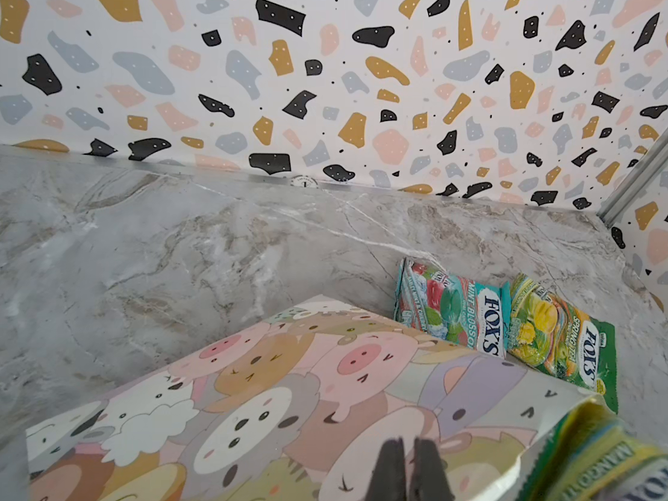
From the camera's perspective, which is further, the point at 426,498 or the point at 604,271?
the point at 604,271

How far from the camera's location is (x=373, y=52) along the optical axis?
50.3 centimetres

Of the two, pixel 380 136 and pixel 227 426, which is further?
pixel 380 136

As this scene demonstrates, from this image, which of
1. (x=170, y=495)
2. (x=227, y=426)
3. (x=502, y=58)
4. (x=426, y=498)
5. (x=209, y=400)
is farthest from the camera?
(x=502, y=58)

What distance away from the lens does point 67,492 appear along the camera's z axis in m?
0.233

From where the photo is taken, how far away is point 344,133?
58.7 cm

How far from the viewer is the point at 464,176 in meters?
0.664

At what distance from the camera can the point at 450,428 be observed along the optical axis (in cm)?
15.4

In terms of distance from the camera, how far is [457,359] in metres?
0.193

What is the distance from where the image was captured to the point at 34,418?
0.372 m

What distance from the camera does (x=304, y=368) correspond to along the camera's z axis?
24.4cm

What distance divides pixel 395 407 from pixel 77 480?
0.170m

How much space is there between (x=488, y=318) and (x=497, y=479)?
0.381 metres

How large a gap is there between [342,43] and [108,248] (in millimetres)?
335

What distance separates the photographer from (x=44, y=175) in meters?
0.525

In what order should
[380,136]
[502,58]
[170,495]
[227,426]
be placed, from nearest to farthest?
[170,495]
[227,426]
[502,58]
[380,136]

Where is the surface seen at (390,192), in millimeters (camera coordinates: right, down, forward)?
(94, -86, 641)

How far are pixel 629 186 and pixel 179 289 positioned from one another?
77.9 cm

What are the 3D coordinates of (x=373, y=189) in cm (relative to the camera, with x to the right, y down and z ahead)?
(6.6, -8.8, 63.5)

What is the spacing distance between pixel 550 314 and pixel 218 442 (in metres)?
0.432

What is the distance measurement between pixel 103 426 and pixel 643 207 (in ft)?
2.808

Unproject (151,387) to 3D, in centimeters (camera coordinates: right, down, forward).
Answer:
(-11.4, 8.3, 29.8)

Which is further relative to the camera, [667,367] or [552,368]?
[667,367]
